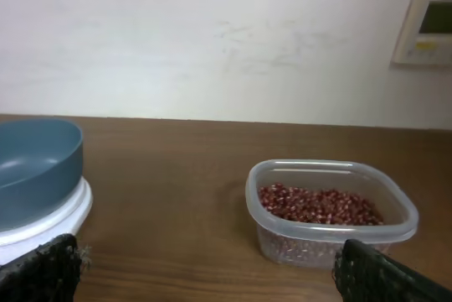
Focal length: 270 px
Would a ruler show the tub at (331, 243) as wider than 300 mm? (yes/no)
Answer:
no
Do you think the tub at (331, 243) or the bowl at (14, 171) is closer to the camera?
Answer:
tub
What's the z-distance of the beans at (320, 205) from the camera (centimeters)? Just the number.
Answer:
31.1
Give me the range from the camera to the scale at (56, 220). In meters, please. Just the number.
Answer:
0.299
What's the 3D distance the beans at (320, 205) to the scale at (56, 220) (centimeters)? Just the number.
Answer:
29.7
